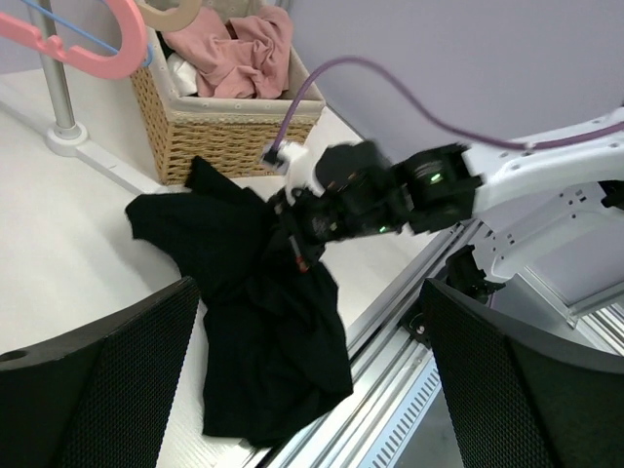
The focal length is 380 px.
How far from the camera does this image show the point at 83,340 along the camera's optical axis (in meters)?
0.09

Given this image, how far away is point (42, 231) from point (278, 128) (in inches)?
14.83

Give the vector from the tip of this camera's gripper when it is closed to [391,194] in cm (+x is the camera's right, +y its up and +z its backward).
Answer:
(8.2, 6.3, -24.1)

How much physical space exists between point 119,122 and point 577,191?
71.8cm

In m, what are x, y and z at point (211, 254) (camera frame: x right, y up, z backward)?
(-0.134, -0.023, -0.498)

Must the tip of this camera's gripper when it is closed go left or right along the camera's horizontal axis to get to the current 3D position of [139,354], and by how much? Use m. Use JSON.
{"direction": "left", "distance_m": 0.044}

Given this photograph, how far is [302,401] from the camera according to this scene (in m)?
0.47

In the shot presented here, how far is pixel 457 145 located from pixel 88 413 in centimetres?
40.4

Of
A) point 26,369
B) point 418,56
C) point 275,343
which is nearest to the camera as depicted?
point 26,369

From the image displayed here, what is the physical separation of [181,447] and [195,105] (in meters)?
0.43

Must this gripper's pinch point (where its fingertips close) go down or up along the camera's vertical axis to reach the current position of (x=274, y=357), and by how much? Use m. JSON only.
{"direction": "down", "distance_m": 0.131}

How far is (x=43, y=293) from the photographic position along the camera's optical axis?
1.553 ft

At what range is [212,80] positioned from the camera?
1.998 ft

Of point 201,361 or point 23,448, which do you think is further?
point 201,361

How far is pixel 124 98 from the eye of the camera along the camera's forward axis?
2.306ft

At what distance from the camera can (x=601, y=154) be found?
37.2 cm

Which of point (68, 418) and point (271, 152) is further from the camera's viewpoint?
point (271, 152)

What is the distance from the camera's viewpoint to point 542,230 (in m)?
0.51

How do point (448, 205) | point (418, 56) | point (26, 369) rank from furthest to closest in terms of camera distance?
point (418, 56)
point (448, 205)
point (26, 369)

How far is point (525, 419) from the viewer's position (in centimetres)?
7.6

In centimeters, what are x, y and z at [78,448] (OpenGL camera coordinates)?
(-4.7, -4.2, -7.6)

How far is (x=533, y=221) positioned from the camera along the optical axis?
0.52 meters

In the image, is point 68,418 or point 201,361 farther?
point 201,361

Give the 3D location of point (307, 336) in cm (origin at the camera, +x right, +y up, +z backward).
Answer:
(-0.7, -12.6, -48.2)

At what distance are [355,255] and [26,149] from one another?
0.56 meters

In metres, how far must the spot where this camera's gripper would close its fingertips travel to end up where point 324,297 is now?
0.37

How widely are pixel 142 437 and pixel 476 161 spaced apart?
1.248ft
